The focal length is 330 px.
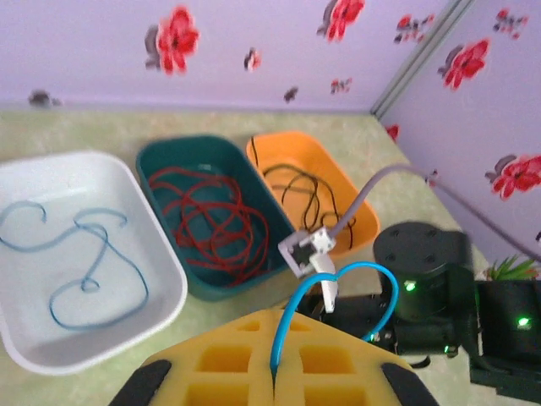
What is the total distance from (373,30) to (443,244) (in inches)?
24.64

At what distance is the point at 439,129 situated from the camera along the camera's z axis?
0.820m

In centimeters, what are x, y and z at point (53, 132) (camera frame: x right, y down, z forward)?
(-32.4, -10.5, 49.1)

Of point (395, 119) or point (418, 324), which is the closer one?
point (418, 324)

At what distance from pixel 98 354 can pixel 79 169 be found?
23.7 cm

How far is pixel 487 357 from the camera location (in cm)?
24.6

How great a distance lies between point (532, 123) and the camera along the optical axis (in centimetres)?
66.3

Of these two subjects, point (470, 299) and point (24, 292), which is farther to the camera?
point (24, 292)

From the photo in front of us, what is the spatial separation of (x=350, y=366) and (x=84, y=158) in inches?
17.40

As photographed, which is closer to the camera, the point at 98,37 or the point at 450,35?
the point at 98,37

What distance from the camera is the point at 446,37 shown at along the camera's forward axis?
77.1cm

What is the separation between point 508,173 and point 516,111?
130 mm

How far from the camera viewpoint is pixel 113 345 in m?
0.312

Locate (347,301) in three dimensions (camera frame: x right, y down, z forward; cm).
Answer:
(7.3, 9.4, 31.5)

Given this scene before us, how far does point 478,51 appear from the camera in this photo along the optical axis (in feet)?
2.370

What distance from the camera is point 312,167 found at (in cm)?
63.2

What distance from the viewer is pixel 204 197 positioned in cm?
52.0
